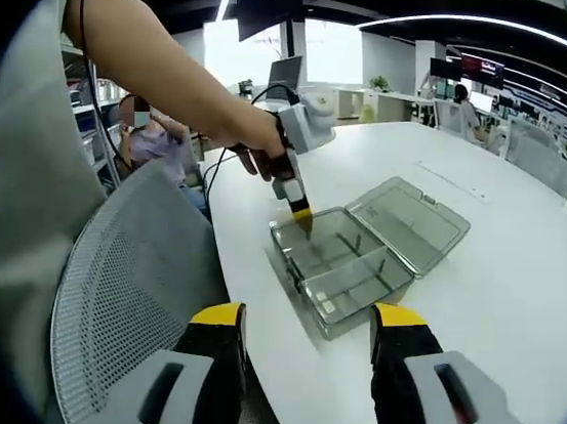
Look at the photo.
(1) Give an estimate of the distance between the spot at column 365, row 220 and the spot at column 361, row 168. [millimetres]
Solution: 286 millimeters.
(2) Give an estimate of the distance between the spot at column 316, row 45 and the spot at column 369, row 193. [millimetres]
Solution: 4899 millimeters.
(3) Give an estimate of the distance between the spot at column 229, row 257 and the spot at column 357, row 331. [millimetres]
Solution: 211 millimeters.
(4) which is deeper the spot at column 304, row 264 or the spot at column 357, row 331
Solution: The spot at column 304, row 264.
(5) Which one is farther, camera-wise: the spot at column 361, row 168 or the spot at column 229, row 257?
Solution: The spot at column 361, row 168.
